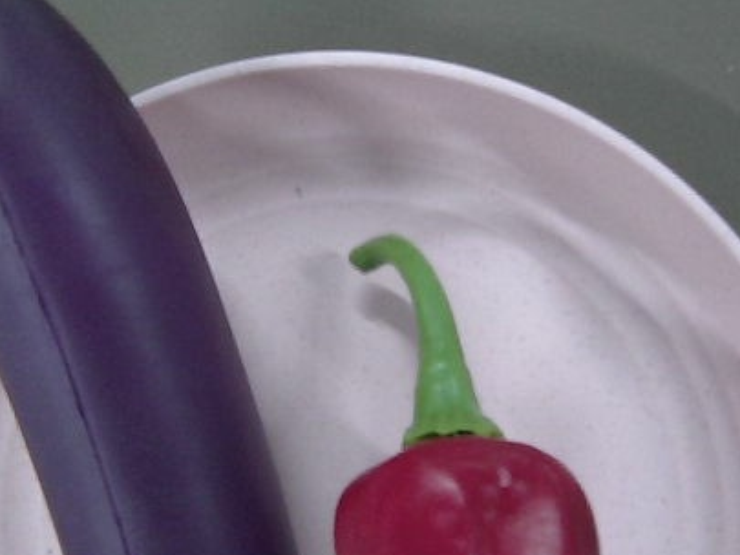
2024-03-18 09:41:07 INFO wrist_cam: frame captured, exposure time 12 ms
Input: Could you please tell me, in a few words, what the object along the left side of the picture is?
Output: A purple eggplant
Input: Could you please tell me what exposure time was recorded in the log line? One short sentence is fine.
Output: The recorded exposure time was 12 ms.
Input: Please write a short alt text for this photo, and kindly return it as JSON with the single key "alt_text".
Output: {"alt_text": "A purple eggplant and a red pepper with a curved stem on a pale pink plate"}
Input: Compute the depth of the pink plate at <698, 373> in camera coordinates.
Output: 178 mm
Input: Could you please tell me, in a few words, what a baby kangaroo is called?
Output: A joey
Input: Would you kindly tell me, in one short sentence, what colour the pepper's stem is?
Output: The pepper's stem is green.
